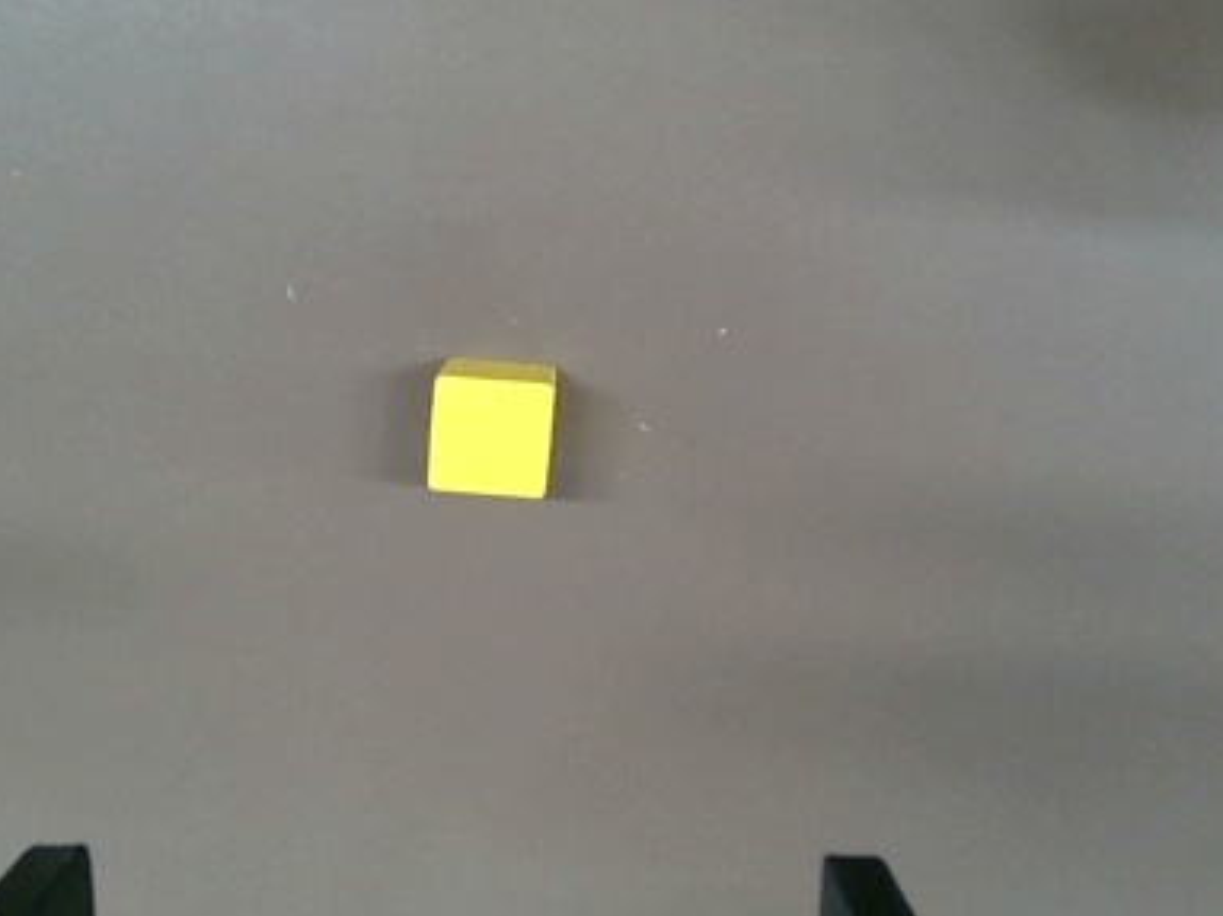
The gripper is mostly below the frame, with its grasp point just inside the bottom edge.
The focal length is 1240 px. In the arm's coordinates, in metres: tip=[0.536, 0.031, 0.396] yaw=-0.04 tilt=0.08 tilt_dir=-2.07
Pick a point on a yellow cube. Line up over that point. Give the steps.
Yellow cube: at (490, 406)
Going straight down, the gripper lands at: (545, 422)
Offset right in the picture ≈ -0.023 m
Offset up in the picture ≈ 0.006 m
Picture right, in the arm's axes = (cos(yaw), sin(yaw)) = (cos(-0.04), sin(-0.04)) = (0.999, -0.040)
Picture up, in the arm's axes = (-sin(yaw), cos(yaw)) = (0.040, 0.999)
Move = offset right × picture right + offset up × picture up = -0.023 × (0.999, -0.040) + 0.006 × (0.040, 0.999) = (-0.023, 0.007) m
Target = tip + move = (0.536, 0.031) + (-0.023, 0.007) = (0.513, 0.038) m
Length of the move = √((-0.023)² + 0.007²) = 0.024 m
Lined up to begin with (within 0.02 m)? 0.024 ≥ 0.02, so no
